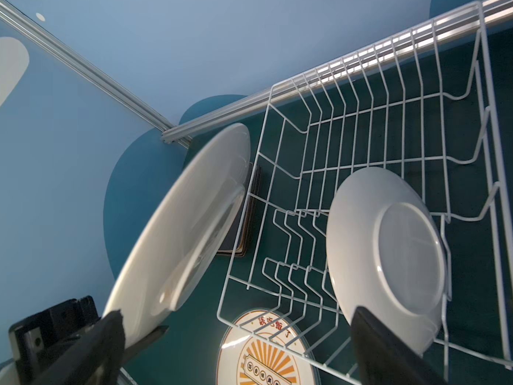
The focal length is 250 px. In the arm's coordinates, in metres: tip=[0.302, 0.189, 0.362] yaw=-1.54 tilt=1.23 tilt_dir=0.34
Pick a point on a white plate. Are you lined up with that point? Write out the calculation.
White plate: at (382, 240)
Going straight down, the gripper lands at: (412, 359)
Error right in the image ~ 0.036 m, after correcting for the viewing angle (in raw pixels, the point is left of the landing spot)
Error up in the image ~ 0.087 m
Image right, in the arm's axes = (cos(yaw), sin(yaw)) = (cos(-1.54), sin(-1.54)) = (0.031, -1.000)
Image up, in the arm's axes = (-sin(yaw), cos(yaw)) = (1.000, 0.031)
Move = error right * image right + error up * image up = 0.036 * (0.031, -1.000) + 0.087 * (1.000, 0.031) = (0.088, -0.033) m
Target = tip + move = (0.302, 0.189) + (0.088, -0.033) = (0.390, 0.156) m
Length of the move = sqrt(0.088**2 + (-0.033)**2) = 0.094 m
Lined up (within 0.02 m)? 0.094 >= 0.02, so no
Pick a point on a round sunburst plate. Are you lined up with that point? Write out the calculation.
Round sunburst plate: at (267, 384)
Going straight down, the gripper lands at: (412, 359)
Error right in the image ~ -0.216 m
Error up in the image ~ -0.023 m
Image right, in the arm's axes = (cos(yaw), sin(yaw)) = (cos(-1.54), sin(-1.54)) = (0.031, -1.000)
Image up, in the arm's axes = (-sin(yaw), cos(yaw)) = (1.000, 0.031)
Move = error right * image right + error up * image up = -0.216 * (0.031, -1.000) + (-0.023) * (1.000, 0.031) = (-0.030, 0.215) m
Target = tip + move = (0.302, 0.189) + (-0.030, 0.215) = (0.272, 0.404) m
Length of the move = sqrt((-0.030)**2 + 0.215**2) = 0.217 m
Lined up (within 0.02 m)? 0.217 >= 0.02, so no
